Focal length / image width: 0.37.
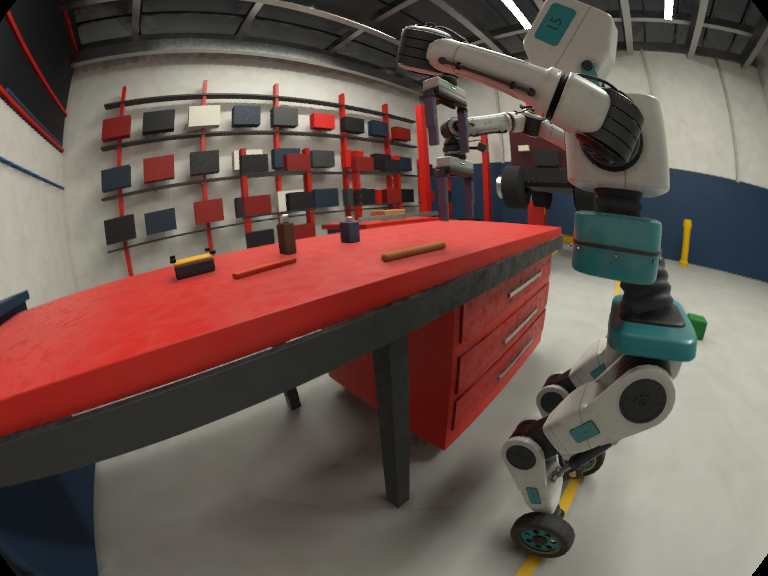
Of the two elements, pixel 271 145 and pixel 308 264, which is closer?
pixel 308 264

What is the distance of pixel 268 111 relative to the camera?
5296 millimetres

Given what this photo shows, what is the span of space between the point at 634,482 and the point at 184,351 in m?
1.472

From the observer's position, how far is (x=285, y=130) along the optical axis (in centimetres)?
571.9

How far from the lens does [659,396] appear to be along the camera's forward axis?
0.297 m

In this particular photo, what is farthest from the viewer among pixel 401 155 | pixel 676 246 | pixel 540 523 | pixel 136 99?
pixel 401 155

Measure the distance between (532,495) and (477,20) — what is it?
8186mm

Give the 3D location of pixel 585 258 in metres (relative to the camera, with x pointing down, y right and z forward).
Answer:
(-0.054, 0.369, 0.423)

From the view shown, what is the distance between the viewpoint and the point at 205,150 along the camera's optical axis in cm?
458.5

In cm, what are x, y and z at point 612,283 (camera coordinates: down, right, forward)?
(-6.2, 314.9, 298.8)

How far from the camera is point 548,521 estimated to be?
1.583 ft

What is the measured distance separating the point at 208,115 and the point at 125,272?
11.534 feet

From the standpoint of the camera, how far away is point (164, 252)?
14.590 feet

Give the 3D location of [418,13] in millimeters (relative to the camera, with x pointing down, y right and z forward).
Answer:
(-6353, 798, 4269)

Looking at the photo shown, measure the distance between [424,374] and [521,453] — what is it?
1.472ft

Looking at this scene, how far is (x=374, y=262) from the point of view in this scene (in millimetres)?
643

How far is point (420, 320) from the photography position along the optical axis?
57.0 centimetres

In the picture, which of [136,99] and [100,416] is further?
[136,99]

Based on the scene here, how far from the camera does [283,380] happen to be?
0.374 metres

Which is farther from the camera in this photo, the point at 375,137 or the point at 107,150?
the point at 375,137

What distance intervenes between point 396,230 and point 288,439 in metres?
1.149

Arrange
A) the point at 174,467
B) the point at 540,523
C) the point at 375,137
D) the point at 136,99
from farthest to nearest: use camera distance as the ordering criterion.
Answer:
the point at 375,137 → the point at 136,99 → the point at 174,467 → the point at 540,523

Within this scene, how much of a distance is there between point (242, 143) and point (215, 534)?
6581mm
